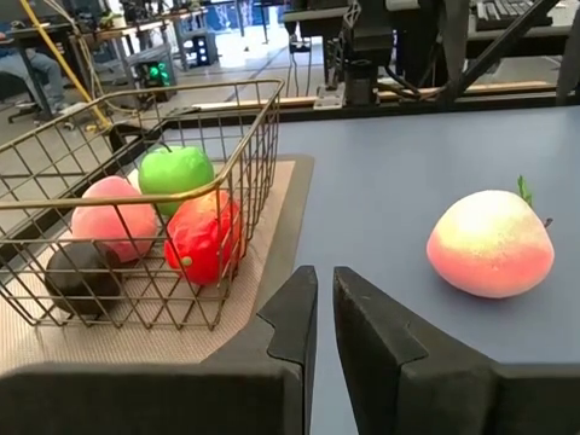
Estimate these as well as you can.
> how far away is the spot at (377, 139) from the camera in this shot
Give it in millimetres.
606 millimetres or so.
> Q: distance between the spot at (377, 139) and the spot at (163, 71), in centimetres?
roughly 425.7 centimetres
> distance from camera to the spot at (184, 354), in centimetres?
I'd estimate 28.1 centimetres.
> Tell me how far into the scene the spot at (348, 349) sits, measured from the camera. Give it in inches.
Approximately 3.5 inches.
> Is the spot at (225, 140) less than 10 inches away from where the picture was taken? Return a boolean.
false
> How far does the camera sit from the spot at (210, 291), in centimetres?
About 33.6 centimetres from the camera.
